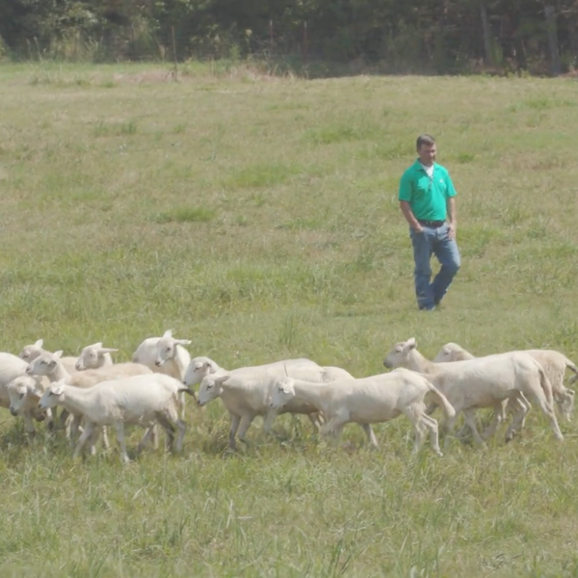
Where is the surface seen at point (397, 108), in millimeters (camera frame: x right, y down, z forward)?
(2210, -3683, 49906)

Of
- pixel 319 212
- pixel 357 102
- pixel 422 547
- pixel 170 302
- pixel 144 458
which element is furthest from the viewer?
pixel 357 102

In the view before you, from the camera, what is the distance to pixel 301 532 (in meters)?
14.2

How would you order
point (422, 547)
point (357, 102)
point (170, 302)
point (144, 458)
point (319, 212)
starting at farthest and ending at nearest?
point (357, 102) > point (319, 212) > point (170, 302) > point (144, 458) > point (422, 547)

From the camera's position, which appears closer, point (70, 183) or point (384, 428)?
point (384, 428)

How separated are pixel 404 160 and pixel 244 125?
21.3 feet

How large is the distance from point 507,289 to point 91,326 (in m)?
5.06

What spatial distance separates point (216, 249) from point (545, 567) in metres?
19.6

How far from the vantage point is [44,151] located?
44250 millimetres

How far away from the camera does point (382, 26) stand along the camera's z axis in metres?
78.9

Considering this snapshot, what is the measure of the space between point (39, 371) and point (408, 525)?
5.71 metres

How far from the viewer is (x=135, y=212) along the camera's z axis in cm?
3719

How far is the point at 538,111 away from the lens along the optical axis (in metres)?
48.5

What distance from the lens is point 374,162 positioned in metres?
42.0

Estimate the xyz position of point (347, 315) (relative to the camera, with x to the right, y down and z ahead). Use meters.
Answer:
(0.63, 0.28, 26.33)

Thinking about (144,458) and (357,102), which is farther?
(357,102)

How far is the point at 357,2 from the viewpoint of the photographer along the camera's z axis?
7762 centimetres

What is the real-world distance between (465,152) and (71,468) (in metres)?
25.9

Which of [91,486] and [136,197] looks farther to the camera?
[136,197]

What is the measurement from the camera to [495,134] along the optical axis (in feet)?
147

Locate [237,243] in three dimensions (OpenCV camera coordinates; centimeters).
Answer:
(-70, -62, 3303)

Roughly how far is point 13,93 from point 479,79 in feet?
39.1

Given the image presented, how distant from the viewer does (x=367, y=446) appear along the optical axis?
18.0 metres
